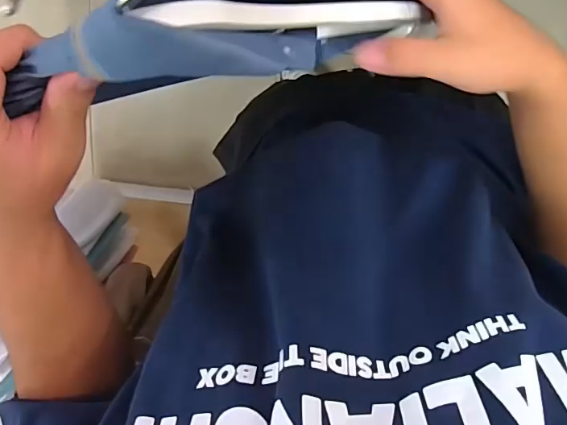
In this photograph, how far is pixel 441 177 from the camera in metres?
0.343

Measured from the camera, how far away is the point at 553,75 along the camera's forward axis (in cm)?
27.7

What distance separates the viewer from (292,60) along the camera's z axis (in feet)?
0.830

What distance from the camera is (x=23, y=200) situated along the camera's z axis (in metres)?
0.218

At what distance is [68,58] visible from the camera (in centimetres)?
17.4
